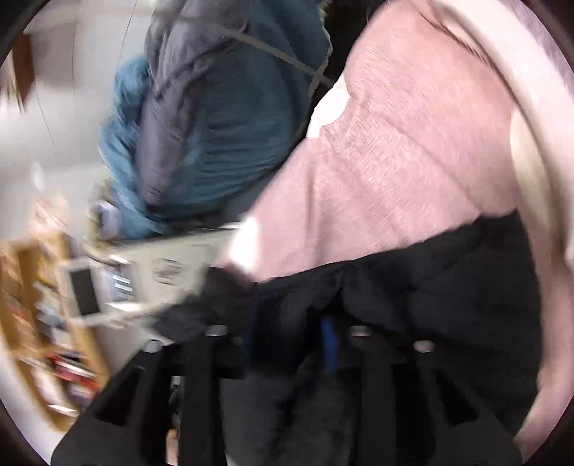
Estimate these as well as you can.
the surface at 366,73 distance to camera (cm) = 11.3
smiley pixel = not in the image
